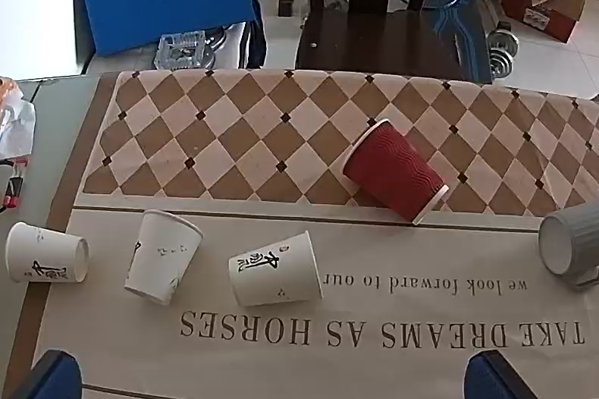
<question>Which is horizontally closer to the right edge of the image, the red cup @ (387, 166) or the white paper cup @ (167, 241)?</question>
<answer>the red cup</answer>
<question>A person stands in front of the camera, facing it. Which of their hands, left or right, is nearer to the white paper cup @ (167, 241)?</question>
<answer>right</answer>
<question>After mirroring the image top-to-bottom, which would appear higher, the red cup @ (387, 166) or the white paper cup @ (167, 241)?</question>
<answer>the white paper cup</answer>
